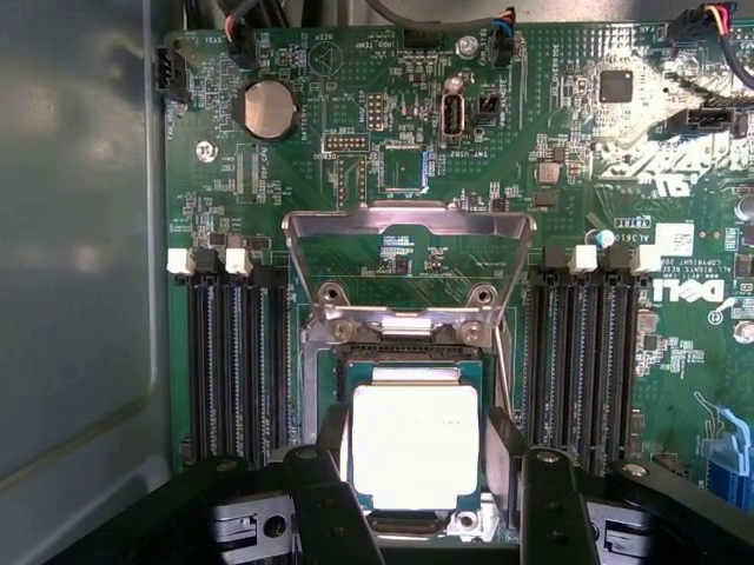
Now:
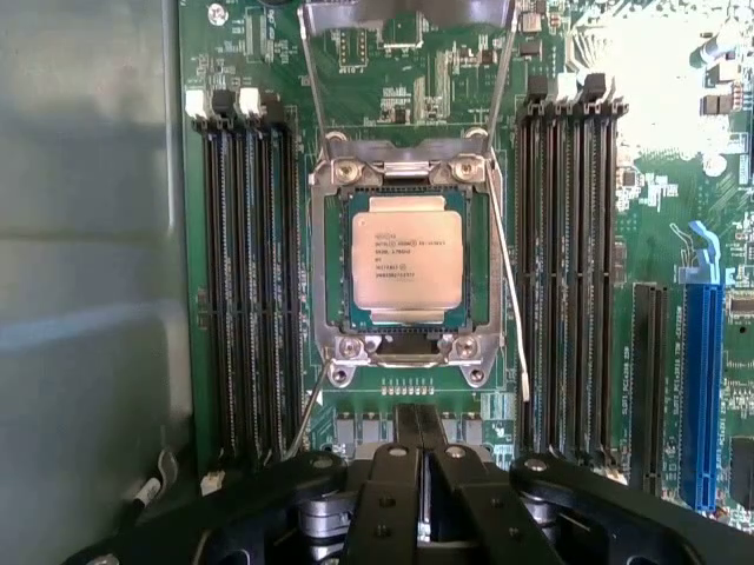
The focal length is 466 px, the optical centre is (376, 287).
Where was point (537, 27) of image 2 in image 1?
[555, 177]
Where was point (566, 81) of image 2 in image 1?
[584, 252]
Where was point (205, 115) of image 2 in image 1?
[189, 272]
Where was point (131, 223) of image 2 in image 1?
[105, 401]
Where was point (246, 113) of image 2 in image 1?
[233, 273]
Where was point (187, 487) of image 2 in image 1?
out of view
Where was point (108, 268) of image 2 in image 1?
[77, 468]
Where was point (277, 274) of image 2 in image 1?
[266, 428]
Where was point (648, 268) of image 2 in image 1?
[668, 438]
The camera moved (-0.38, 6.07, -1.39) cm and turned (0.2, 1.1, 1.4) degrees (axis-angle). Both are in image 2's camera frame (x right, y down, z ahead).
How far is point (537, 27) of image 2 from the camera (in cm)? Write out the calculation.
Same point in image 1: (555, 177)
Lens distortion: small
Corrected for the turn = (555, 177) rotated by (-0.2, -1.1, -1.4) degrees = (542, 175)
Disparity in y = 175 - 27 = 148 px
Pixels from centre = 175 - 287 = -112 px
Depth = (focal length * move down - pixels from centre * move ahead) / disparity = (466 * 6.07 - (-112) * (-1.39)) / 148 = (2828.62 - 155.68) / 148 = 2672.94 / 148 = 18.1 cm
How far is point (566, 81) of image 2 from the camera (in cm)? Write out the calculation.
Same point in image 1: (584, 252)
Lens distortion: small
Corrected for the turn = (584, 252) rotated by (-0.2, -1.1, -1.4) degrees = (572, 249)
Disparity in y = 249 - 81 = 168 px
Pixels from centre = 249 - 287 = -38 px
Depth = (focal length * move down - pixels from centre * move ahead) / disparity = (466 * 6.07 - (-38) * (-1.39)) / 168 = (2828.62 - 52.82) / 168 = 2775.8 / 168 = 16.5 cm
